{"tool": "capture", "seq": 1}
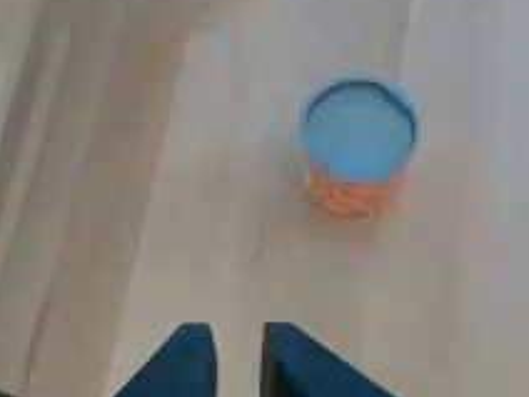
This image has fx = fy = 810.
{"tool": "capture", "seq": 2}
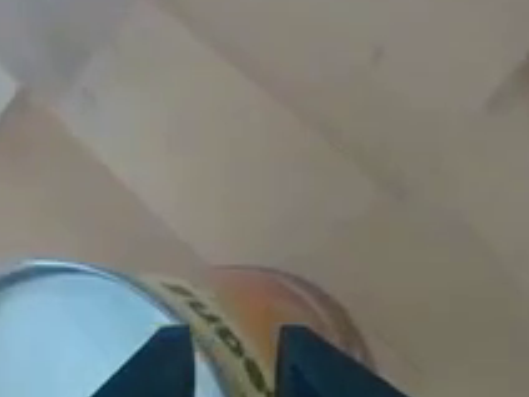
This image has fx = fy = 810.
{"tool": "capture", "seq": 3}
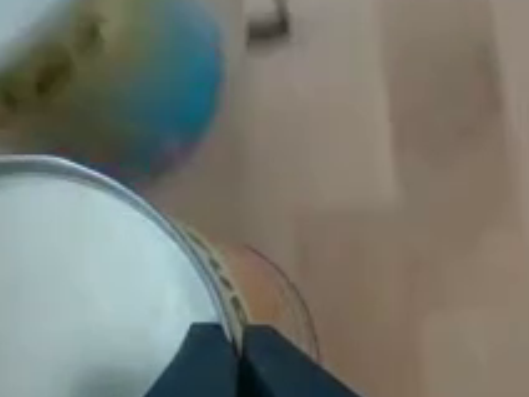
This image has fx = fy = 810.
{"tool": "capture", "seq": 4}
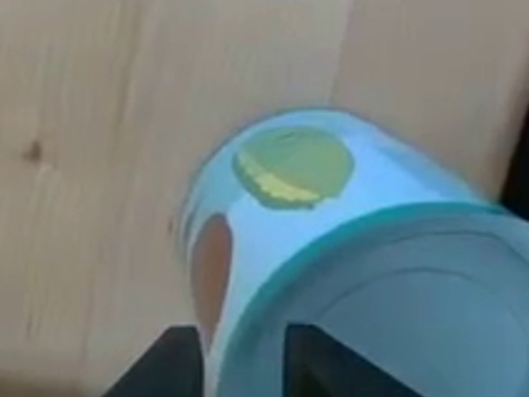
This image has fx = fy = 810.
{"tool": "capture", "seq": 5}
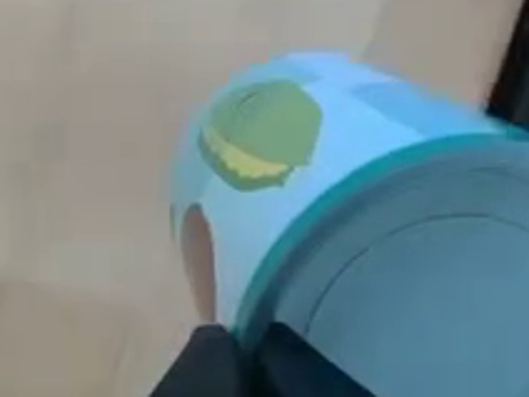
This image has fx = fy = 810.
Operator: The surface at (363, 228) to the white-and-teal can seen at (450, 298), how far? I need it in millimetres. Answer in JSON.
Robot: {"value_mm": 20}
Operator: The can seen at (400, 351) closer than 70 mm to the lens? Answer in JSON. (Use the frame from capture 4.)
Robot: {"value": false}
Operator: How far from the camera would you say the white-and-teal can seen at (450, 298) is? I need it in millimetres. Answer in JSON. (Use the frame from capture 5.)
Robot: {"value_mm": 126}
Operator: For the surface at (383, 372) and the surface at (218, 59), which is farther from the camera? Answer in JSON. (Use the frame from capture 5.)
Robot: {"value": "surface at (218, 59)"}
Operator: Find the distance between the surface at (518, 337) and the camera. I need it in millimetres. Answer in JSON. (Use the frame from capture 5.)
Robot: {"value_mm": 131}
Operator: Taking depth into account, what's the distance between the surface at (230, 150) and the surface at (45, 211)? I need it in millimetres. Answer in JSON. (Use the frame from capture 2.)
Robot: {"value_mm": 64}
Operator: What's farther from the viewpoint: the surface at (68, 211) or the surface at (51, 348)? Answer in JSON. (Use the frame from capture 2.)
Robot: {"value": "surface at (68, 211)"}
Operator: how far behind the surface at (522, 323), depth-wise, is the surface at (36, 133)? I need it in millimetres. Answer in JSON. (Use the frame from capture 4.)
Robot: {"value_mm": 53}
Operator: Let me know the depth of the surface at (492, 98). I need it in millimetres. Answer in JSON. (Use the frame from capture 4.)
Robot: {"value_mm": 213}
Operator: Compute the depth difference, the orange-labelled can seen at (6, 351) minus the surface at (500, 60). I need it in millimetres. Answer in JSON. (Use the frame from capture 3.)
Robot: {"value_mm": -250}
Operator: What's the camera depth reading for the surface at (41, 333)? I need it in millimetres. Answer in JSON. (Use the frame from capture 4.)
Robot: {"value_mm": 208}
